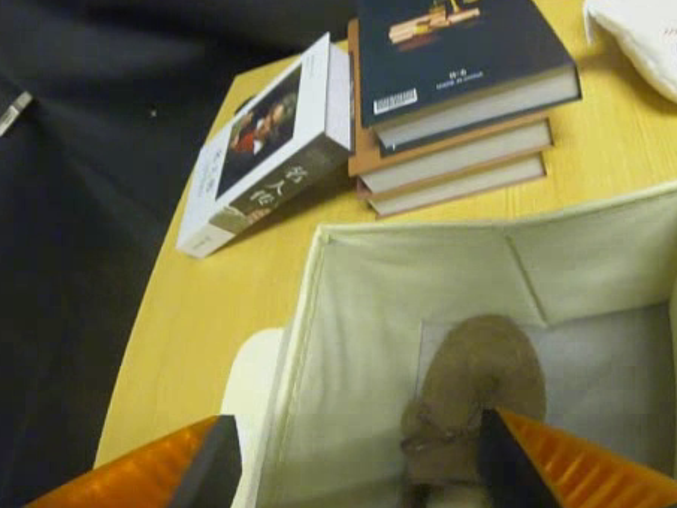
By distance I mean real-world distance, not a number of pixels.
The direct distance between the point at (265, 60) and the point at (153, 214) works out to 42 centimetres.
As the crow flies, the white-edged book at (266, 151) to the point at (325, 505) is 34 centimetres.
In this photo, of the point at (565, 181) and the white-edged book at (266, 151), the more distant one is the white-edged book at (266, 151).
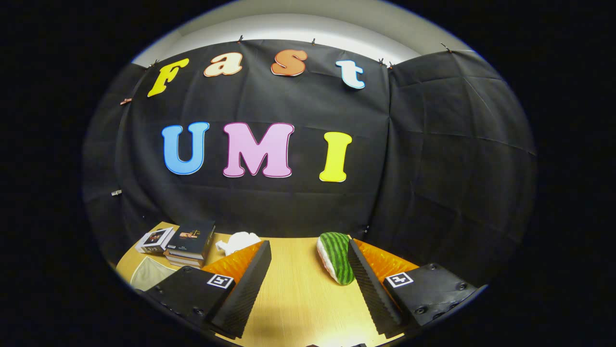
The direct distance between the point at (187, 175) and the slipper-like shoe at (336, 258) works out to 82 centimetres.
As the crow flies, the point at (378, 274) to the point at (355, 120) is 92 centimetres.
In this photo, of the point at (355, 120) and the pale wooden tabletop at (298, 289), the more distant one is the point at (355, 120).
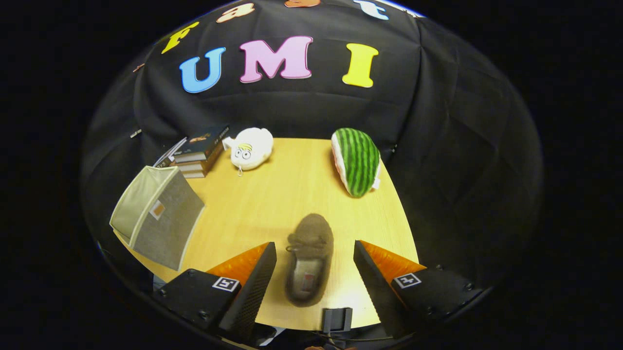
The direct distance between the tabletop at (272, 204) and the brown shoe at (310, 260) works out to 22 centimetres.
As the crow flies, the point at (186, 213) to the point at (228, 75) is 74 centimetres.
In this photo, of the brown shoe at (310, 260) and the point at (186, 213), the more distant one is the point at (186, 213).
